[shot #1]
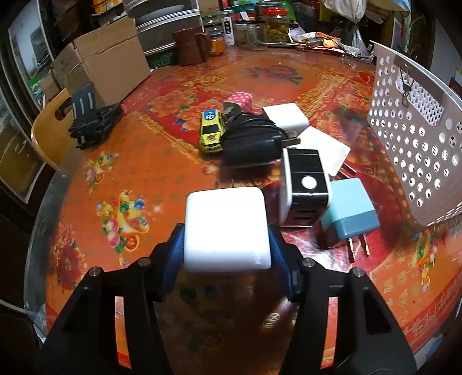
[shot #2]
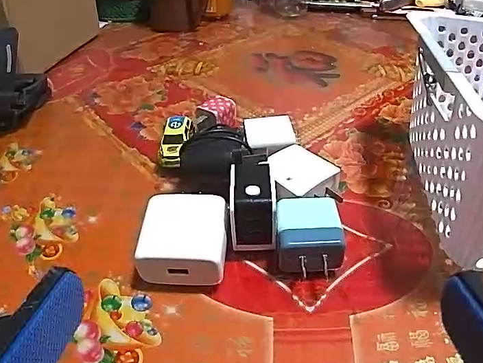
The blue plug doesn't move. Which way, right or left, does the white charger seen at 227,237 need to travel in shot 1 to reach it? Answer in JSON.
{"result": "right"}
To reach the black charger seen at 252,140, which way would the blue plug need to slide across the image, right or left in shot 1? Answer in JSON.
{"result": "left"}
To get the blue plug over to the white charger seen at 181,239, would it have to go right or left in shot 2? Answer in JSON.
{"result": "left"}
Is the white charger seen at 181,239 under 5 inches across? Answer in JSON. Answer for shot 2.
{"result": true}
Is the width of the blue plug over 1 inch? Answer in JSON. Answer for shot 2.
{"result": true}
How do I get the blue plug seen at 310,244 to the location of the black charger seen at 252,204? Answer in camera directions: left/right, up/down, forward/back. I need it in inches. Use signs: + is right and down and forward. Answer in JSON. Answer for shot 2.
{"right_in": -1.5, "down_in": -1.0, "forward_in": 0.3}
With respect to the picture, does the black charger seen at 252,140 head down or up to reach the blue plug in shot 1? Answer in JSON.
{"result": "down"}
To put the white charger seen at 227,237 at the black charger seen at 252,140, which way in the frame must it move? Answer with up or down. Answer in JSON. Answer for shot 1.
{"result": "up"}
